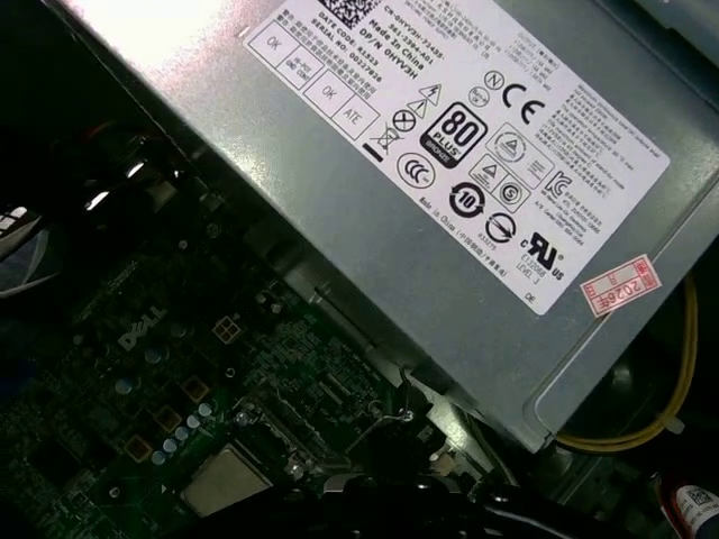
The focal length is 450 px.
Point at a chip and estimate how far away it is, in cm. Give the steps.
Position in the image: (226, 480)
Edge pixels: (198, 513), (247, 464)
Apparent span = √((247 − 198)² + (513 − 464)²) = 69 px
Actual span ≈ 3.2 cm
Depth = focal length × actual span ÷ apparent span = 450 × 3.2 ÷ 69 = 20.9 cm
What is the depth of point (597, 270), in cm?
8.5
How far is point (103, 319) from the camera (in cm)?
21.5
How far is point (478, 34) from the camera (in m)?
0.089
